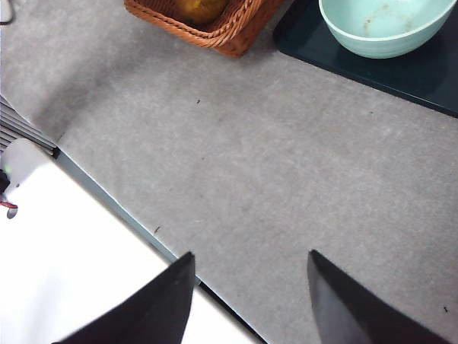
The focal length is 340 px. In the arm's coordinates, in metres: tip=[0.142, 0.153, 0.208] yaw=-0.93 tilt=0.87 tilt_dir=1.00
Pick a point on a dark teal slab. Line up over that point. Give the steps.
Dark teal slab: at (442, 76)
Spot straight below the gripper: (338, 306)
Offset right in the picture ≈ 0.113 m
Offset up in the picture ≈ 0.195 m
Picture right, in the arm's axes = (cos(yaw), sin(yaw)) = (cos(-0.93), sin(-0.93)) = (0.598, -0.802)
Picture up, in the arm's axes = (-sin(yaw), cos(yaw)) = (0.802, 0.598)
Move = offset right × picture right + offset up × picture up = 0.113 × (0.598, -0.802) + 0.195 × (0.802, 0.598) = (0.224, 0.026) m
Goal = tip + move = (0.142, 0.153) + (0.224, 0.026) = (0.366, 0.179) m
Distance to move = √(0.224² + 0.026²) = 0.226 m
Lined up to begin with (within 0.02 m)? 0.226 ≥ 0.02, so no
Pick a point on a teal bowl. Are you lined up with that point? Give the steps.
Teal bowl: at (376, 28)
Spot straight below the gripper: (338, 306)
Offset right in the picture ≈ 0.066 m
Offset up in the picture ≈ 0.268 m
Picture right, in the arm's axes = (cos(yaw), sin(yaw)) = (cos(-0.93), sin(-0.93)) = (0.598, -0.802)
Picture up, in the arm's axes = (-sin(yaw), cos(yaw)) = (0.802, 0.598)
Move = offset right × picture right + offset up × picture up = 0.066 × (0.598, -0.802) + 0.268 × (0.802, 0.598) = (0.254, 0.107) m
Goal = tip + move = (0.142, 0.153) + (0.254, 0.107) = (0.396, 0.260) m
Distance to move = √(0.254² + 0.107²) = 0.276 m
Lined up (within 0.02 m)? 0.276 ≥ 0.02, so no
